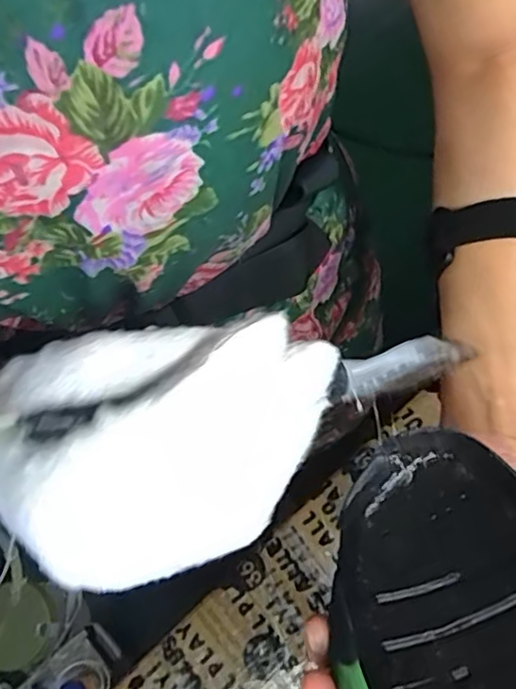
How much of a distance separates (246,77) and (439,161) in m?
0.184

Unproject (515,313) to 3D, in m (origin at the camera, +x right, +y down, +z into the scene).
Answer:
(0.117, -0.014, 0.284)

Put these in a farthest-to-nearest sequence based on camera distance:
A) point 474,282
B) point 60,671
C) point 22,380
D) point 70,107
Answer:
point 60,671 → point 474,282 → point 22,380 → point 70,107

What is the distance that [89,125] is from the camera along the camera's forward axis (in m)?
0.176

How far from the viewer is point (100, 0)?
0.503 ft

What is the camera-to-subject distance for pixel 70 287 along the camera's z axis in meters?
0.245

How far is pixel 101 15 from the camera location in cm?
15.6

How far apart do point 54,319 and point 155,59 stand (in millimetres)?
129

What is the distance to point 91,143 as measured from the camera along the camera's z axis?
0.592 feet

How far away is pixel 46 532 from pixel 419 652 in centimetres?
13.3

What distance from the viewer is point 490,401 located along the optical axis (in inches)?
11.06

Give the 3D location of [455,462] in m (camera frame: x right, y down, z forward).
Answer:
(0.083, 0.049, 0.262)

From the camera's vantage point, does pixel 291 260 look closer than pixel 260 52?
No

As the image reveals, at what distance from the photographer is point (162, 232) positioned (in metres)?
0.224

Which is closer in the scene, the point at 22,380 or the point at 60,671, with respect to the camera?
the point at 22,380

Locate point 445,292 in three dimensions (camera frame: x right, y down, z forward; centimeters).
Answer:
(9.4, -2.7, 31.3)

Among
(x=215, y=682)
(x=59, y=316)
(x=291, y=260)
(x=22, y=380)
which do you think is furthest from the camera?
(x=215, y=682)

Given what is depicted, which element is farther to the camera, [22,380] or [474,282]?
[474,282]

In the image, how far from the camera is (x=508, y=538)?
0.236 metres

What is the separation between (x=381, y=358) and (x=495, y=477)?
6.6 centimetres

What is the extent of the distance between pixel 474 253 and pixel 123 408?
7.67 inches

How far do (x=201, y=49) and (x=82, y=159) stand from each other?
4.7cm

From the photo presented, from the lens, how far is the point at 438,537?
9.72 inches
